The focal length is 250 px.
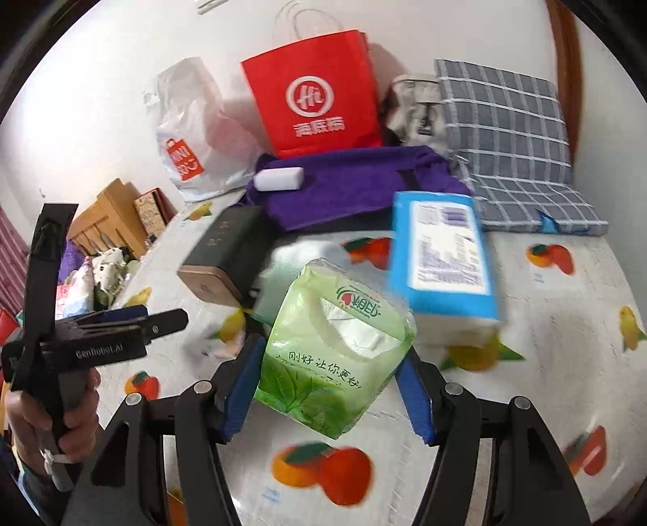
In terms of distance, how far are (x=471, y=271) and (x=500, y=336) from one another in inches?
3.01

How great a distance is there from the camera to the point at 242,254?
0.909ft

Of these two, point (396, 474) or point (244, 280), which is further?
point (244, 280)

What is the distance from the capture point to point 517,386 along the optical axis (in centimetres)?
15.4

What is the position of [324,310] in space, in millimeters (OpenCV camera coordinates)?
(-2, 14, 100)

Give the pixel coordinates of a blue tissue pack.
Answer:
[440,259]

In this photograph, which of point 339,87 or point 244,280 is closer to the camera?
point 244,280

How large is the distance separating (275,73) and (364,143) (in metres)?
0.224

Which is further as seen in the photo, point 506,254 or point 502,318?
point 506,254

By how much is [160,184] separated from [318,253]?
85.2 centimetres

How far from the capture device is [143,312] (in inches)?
8.51

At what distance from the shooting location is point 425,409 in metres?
0.064

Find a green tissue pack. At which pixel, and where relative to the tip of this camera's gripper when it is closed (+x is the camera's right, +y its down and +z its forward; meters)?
(336,347), offset (0.002, -0.008, -0.033)

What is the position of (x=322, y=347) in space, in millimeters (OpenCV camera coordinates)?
(-3, 29, 97)

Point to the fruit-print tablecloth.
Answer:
(545, 343)

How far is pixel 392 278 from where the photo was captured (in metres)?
0.194

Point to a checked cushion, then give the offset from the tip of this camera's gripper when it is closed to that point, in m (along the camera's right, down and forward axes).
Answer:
[509,133], offset (0.301, -0.275, 0.154)

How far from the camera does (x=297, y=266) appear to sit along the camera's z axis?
0.211m

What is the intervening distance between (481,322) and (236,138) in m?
0.519

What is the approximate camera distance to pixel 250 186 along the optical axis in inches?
16.50

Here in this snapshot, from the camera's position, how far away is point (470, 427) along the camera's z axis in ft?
0.167
